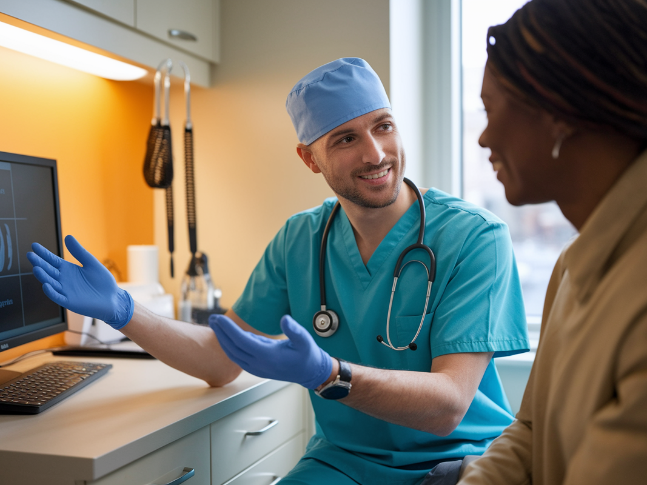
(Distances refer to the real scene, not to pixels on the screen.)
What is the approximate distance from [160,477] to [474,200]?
1569mm

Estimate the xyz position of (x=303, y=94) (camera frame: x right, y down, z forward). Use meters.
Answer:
(-0.05, -0.35, 1.33)

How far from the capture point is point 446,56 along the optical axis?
6.93ft

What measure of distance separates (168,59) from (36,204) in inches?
26.2

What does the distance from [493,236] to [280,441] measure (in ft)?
2.55

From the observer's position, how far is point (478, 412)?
1.22 m

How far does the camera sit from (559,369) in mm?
628

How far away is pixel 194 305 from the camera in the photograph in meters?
1.88

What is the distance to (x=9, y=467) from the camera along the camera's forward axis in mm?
904

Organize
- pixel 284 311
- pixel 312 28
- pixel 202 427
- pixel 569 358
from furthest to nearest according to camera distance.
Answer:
pixel 312 28, pixel 284 311, pixel 202 427, pixel 569 358

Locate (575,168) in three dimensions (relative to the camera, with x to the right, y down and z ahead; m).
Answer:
(0.29, -0.08, 0.63)

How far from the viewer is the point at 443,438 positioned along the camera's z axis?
119 centimetres

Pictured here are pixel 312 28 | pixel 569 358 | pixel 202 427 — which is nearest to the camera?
pixel 569 358

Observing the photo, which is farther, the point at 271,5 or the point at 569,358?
the point at 271,5

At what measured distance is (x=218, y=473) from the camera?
1.21 meters

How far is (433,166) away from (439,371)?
1216 millimetres

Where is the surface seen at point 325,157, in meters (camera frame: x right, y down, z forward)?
(0.00, -0.21, 1.35)

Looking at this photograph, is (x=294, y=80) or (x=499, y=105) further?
(x=294, y=80)

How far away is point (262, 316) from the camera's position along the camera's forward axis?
4.68 feet

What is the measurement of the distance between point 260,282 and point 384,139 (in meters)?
0.48

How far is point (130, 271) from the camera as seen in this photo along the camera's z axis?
1887 mm

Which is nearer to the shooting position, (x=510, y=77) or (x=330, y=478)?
(x=510, y=77)

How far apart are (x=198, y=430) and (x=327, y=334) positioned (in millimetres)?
356
